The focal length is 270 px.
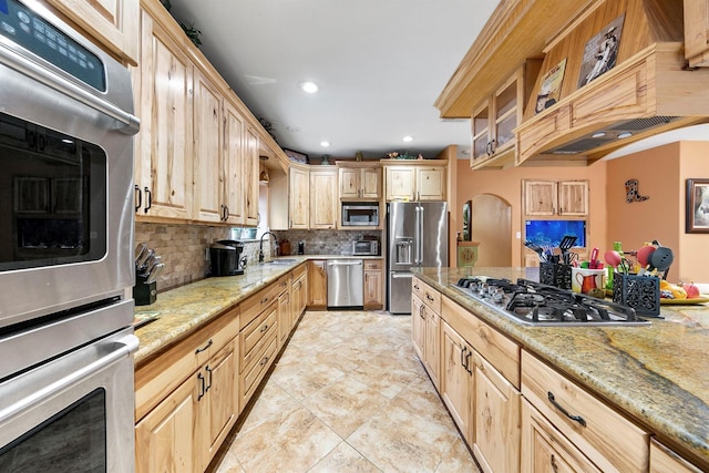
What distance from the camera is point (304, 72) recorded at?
245cm

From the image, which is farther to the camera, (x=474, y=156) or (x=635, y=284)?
(x=474, y=156)

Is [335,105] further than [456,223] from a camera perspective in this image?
No

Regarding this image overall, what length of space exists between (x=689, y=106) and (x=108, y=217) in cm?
182

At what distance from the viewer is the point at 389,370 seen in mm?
2496

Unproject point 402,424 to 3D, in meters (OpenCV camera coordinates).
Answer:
(0.32, 1.23, 1.80)

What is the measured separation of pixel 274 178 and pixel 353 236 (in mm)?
1728

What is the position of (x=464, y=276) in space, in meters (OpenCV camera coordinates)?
(0.92, 0.33, 2.29)

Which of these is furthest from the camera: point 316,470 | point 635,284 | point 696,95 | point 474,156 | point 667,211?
point 667,211

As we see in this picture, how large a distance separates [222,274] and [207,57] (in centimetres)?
180

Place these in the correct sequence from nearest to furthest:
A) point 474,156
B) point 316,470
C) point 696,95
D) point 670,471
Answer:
point 670,471
point 696,95
point 316,470
point 474,156

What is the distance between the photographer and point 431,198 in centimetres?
465

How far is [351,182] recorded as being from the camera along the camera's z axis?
4.74 m

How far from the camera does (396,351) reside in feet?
9.52

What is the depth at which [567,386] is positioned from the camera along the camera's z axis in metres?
0.78

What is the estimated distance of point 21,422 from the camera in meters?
0.48

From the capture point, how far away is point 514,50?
5.49 ft

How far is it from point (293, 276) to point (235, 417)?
6.06ft

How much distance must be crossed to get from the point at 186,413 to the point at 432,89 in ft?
10.2

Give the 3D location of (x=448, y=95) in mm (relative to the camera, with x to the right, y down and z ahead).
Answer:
(801, -1204, 2352)

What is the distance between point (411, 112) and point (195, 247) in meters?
2.75

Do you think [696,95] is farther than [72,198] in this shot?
Yes

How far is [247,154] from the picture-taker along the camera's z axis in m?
2.63
